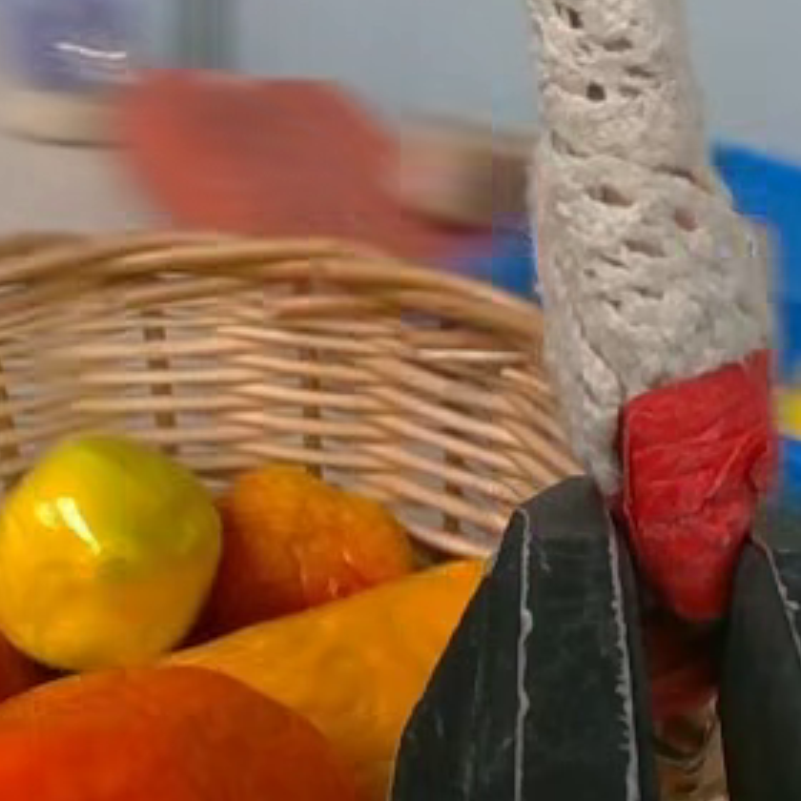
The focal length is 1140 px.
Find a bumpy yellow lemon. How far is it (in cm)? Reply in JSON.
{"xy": [98, 559], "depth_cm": 18.7}
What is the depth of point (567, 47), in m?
0.088
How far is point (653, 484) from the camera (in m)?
0.085
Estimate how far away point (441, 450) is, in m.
0.234
